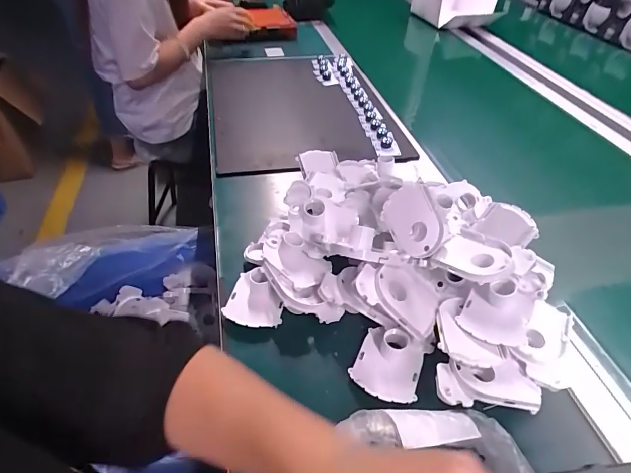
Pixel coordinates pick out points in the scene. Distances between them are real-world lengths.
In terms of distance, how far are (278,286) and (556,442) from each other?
31.9cm

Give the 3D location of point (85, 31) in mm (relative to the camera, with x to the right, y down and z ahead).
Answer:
(-560, -499, 964)

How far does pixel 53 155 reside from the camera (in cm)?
163.8

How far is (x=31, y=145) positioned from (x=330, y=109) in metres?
1.333

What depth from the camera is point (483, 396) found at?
1.230ft

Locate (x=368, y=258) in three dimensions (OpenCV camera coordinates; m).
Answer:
(0.056, 0.024, 0.425)

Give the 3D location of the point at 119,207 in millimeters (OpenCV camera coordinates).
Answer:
(-914, -135, 1846)

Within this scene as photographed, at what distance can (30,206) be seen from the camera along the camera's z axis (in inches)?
66.52

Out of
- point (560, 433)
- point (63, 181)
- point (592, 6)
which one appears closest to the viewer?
point (560, 433)

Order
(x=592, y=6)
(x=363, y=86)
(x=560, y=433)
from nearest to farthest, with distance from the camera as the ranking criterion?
(x=560, y=433)
(x=363, y=86)
(x=592, y=6)

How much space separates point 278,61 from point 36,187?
130.8 cm

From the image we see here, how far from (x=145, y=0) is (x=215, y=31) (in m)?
0.228

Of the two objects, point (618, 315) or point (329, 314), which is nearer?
point (329, 314)

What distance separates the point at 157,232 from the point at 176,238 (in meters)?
0.043

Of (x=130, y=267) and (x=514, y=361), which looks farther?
(x=130, y=267)

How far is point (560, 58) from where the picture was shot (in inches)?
51.54

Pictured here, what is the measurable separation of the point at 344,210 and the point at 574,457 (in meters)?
0.350

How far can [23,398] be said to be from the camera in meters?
0.209

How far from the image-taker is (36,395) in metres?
0.216

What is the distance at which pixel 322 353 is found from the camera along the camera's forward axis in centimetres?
43.0

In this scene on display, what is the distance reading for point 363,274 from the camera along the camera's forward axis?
417mm

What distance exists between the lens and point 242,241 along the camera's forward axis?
538 mm

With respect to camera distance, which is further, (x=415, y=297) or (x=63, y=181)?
(x=63, y=181)
